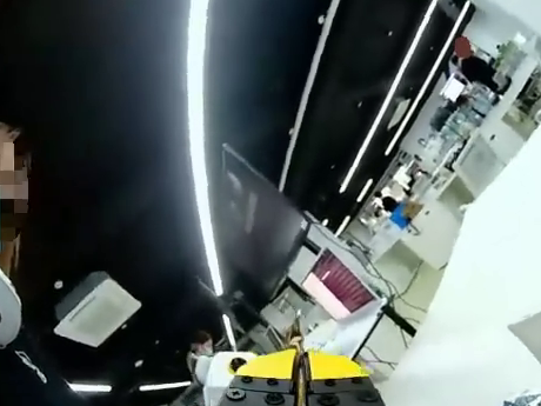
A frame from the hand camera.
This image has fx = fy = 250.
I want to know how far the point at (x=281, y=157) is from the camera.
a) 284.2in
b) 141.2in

b) 141.2in

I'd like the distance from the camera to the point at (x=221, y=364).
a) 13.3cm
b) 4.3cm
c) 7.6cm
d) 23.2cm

d) 23.2cm

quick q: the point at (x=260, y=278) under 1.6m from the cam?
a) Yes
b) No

a) Yes

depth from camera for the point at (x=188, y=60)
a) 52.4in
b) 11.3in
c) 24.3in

a) 52.4in

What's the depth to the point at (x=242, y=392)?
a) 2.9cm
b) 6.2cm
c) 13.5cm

b) 6.2cm

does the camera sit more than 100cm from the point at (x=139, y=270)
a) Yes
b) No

a) Yes

